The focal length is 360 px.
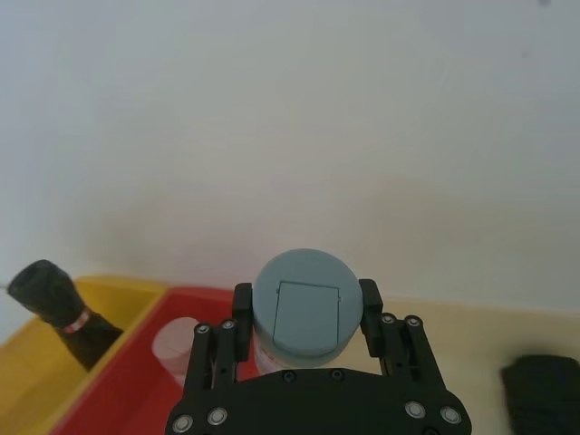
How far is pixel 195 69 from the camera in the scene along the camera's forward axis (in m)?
0.273

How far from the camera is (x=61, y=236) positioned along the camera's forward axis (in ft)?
1.640

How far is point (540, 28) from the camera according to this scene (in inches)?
6.97

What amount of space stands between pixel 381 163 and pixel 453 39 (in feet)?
0.301

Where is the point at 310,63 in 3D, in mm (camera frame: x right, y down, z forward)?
(12, -102, 236)

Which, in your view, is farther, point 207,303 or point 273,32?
point 207,303

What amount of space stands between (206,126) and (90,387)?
0.904 feet

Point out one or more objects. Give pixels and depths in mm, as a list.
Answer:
- garbage bag (59, 314): 376 mm
- bottle (306, 308): 155 mm

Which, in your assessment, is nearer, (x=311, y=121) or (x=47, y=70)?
(x=311, y=121)

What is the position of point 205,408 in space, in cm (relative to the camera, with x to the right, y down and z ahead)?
(-2.5, 5.6, 10.4)

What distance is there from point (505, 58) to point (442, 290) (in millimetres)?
194

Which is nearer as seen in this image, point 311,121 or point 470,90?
point 470,90

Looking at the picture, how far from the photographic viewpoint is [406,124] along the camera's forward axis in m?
0.236

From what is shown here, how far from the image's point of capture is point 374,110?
238 mm

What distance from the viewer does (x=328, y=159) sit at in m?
0.277

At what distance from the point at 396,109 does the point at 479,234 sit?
0.377 feet

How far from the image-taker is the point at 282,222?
336mm

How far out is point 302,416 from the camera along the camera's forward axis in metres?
0.099
